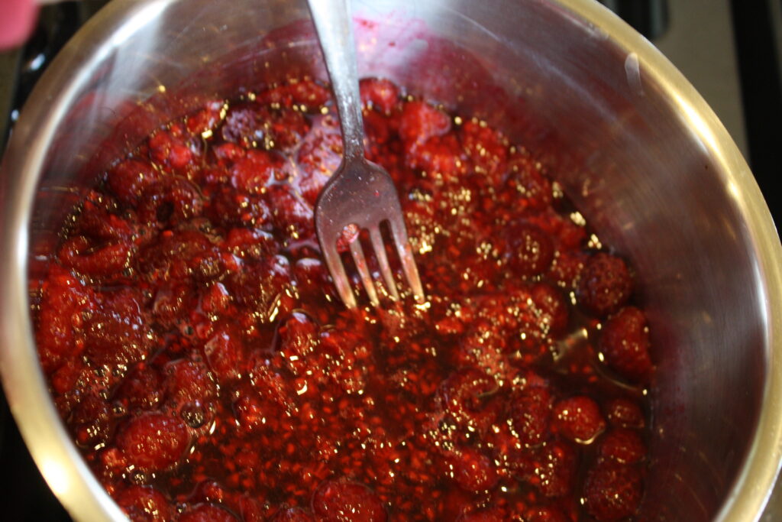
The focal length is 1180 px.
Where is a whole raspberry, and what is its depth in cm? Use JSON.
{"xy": [627, 345], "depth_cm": 31.0}
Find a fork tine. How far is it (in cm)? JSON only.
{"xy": [405, 255], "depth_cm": 30.9}
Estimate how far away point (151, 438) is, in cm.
28.0
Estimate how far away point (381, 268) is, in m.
0.31
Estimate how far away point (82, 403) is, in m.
0.28
